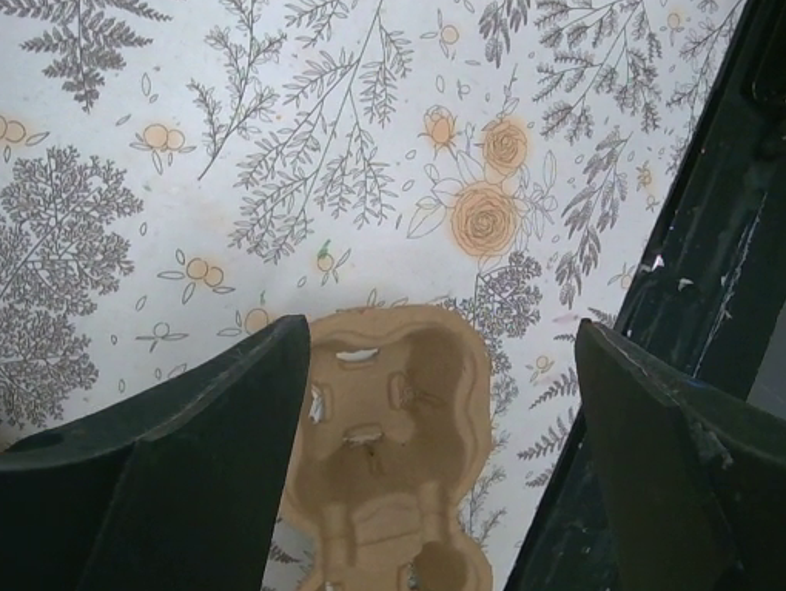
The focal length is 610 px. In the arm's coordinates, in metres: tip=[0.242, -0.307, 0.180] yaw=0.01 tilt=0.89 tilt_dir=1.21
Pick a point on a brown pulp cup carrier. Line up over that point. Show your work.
Brown pulp cup carrier: at (392, 440)
Going straight down, the gripper lands at: (314, 276)
Offset right in the picture ≈ 0.039 m
Offset up in the picture ≈ -0.088 m
Picture right, in the arm's axes = (cos(yaw), sin(yaw)) = (cos(0.01), sin(0.01)) = (1.000, 0.010)
Picture up, in the arm's axes = (-sin(yaw), cos(yaw)) = (-0.010, 1.000)
Move = offset right × picture right + offset up × picture up = 0.039 × (1.000, 0.010) + (-0.088) × (-0.010, 1.000) = (0.040, -0.088) m
New position = tip + move = (0.242, -0.307) + (0.040, -0.088) = (0.282, -0.395) m
Distance to move = √(0.040² + (-0.088)²) = 0.097 m
Lined up before moving (within 0.02 m)? 0.097 ≥ 0.02, so no
